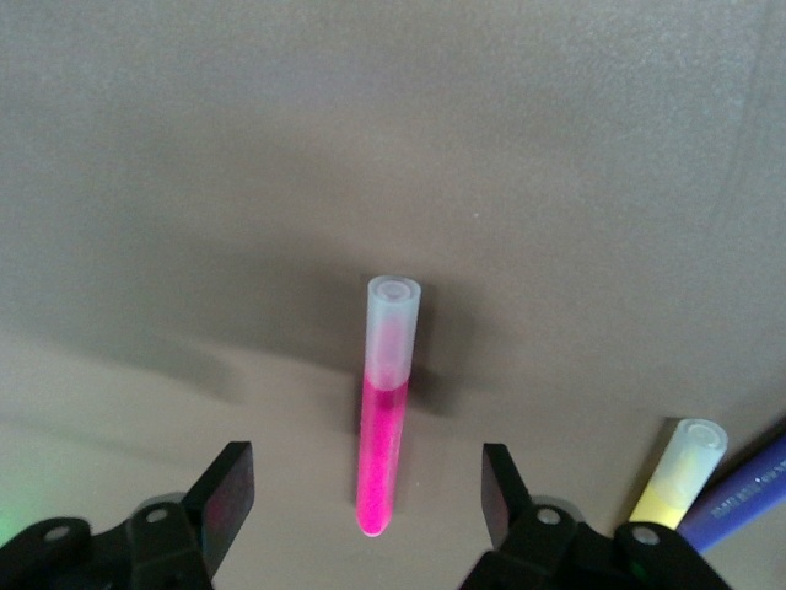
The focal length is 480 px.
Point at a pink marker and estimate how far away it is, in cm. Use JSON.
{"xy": [383, 430], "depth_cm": 17.0}
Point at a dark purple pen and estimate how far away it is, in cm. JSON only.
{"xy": [749, 486], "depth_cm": 17.0}
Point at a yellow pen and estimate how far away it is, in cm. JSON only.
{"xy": [679, 473], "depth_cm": 16.9}
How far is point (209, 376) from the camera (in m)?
0.176
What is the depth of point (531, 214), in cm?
12.6
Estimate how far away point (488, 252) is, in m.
0.134
